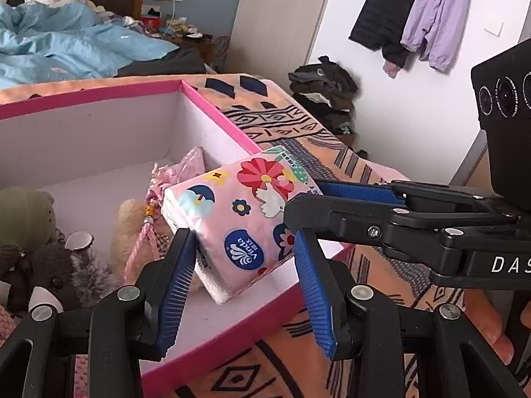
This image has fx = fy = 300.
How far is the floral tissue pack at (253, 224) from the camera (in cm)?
13.6
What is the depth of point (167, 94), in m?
0.30
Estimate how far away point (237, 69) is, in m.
2.42
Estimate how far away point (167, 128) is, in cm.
33.1
